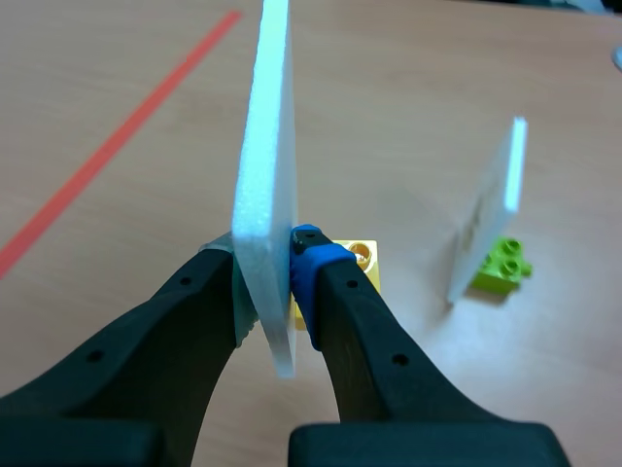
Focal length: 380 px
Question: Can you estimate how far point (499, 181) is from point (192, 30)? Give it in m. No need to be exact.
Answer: roughly 0.45 m

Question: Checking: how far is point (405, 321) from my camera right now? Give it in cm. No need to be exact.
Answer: roughly 24 cm

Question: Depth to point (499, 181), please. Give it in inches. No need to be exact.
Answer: roughly 7 in

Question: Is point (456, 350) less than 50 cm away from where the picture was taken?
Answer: yes

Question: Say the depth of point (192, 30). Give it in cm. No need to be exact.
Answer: roughly 48 cm

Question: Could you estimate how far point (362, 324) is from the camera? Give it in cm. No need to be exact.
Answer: roughly 8 cm

